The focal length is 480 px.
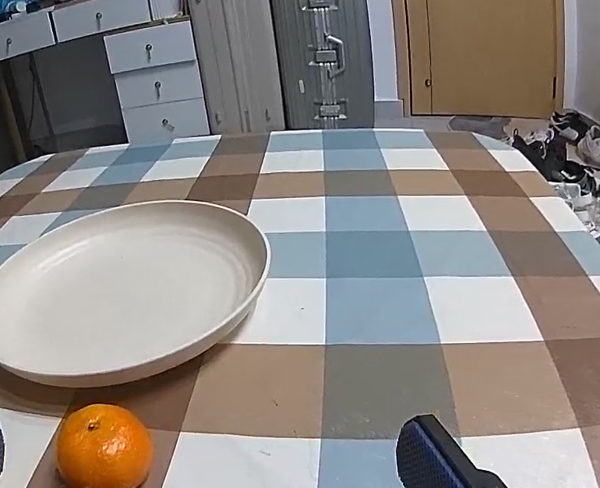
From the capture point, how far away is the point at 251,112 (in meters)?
2.148

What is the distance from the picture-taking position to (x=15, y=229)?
19.83 inches

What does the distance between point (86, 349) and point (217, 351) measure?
95 millimetres

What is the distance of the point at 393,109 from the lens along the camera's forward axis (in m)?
3.017

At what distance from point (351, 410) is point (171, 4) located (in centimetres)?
215.7

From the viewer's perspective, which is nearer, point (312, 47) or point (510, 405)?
point (510, 405)

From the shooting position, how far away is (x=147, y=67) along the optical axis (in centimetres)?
207.3

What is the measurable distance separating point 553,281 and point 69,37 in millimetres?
2343

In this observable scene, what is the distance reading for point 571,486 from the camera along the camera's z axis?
0.669 ft

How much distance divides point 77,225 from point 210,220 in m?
0.134

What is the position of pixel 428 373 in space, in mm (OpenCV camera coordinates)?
(83, 79, 287)

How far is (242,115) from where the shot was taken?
2.152m

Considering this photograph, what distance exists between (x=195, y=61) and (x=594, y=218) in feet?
5.778

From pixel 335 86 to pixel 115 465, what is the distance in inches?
80.63

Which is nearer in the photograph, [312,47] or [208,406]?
[208,406]

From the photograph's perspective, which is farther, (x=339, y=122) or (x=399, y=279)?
(x=339, y=122)

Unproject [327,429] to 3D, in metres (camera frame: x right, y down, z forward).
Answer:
(0.018, 0.101, 0.251)

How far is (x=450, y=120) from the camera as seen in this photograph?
2.945 metres

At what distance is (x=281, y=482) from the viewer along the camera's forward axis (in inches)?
8.70

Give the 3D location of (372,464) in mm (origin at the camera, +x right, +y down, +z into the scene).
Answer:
(42, 112, 230)

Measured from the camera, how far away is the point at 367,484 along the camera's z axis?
0.218 metres

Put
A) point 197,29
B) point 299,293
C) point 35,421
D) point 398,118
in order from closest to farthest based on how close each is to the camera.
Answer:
point 35,421, point 299,293, point 197,29, point 398,118

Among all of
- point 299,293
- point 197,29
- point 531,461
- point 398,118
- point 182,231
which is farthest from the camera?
point 398,118
